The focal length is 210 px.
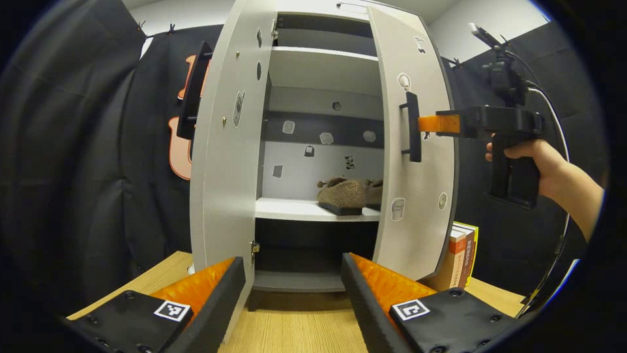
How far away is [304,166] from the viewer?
0.740 m

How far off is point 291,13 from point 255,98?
15.99 inches

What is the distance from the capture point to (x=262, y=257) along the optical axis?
0.590 m

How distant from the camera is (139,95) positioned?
0.693m

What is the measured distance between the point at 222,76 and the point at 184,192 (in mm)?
846

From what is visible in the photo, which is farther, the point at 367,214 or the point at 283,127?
the point at 283,127

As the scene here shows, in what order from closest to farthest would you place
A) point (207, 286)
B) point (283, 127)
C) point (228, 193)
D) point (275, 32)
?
1. point (207, 286)
2. point (228, 193)
3. point (275, 32)
4. point (283, 127)

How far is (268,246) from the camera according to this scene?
69.2 cm

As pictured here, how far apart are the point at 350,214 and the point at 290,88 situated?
0.558 metres

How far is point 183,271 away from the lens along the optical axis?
599mm

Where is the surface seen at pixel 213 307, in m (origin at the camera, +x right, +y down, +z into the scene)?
(-0.047, 0.076, 0.076)

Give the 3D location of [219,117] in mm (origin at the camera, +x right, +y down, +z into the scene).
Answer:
(-93, -67, 185)

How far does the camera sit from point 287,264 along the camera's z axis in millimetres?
561

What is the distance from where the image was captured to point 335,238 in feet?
2.511

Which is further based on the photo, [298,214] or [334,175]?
[334,175]

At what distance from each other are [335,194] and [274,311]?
41.4 centimetres

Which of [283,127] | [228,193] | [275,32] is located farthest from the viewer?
[283,127]

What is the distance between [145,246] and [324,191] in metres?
0.939

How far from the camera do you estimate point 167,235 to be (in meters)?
0.826

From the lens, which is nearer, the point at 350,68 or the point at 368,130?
the point at 350,68

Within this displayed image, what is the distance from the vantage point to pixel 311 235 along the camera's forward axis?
749mm

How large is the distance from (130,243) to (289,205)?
0.860 meters

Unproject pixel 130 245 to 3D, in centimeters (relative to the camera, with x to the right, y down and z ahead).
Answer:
(-87.1, 40.8, 66.2)
